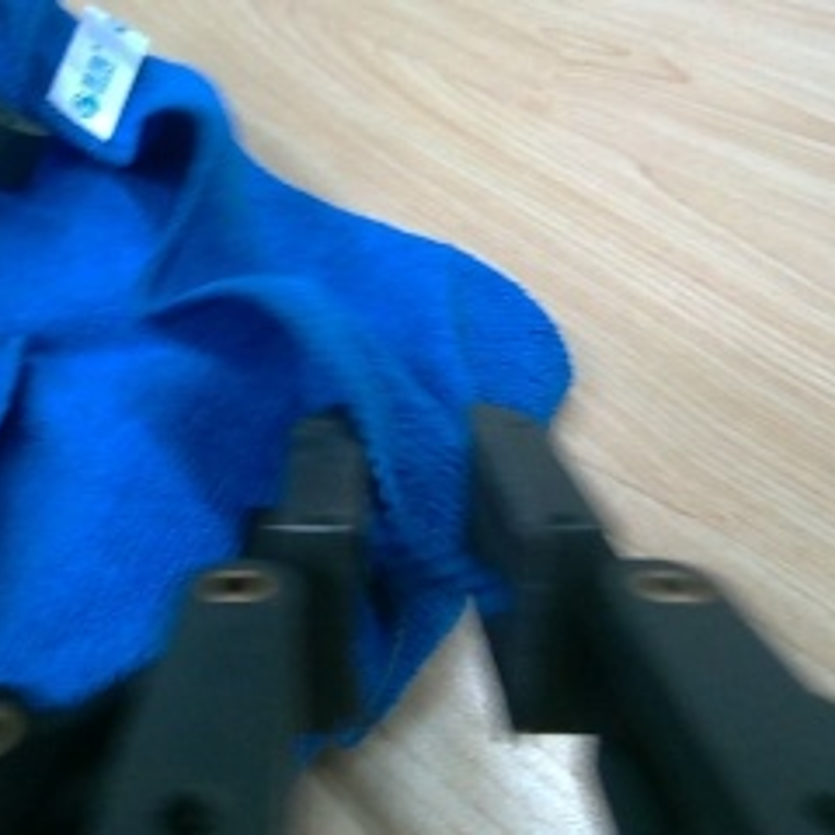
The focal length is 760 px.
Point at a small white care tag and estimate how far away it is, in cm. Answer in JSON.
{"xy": [95, 78], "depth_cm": 22.2}
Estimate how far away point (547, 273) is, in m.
0.209
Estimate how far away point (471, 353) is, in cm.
17.3
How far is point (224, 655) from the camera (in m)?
0.060
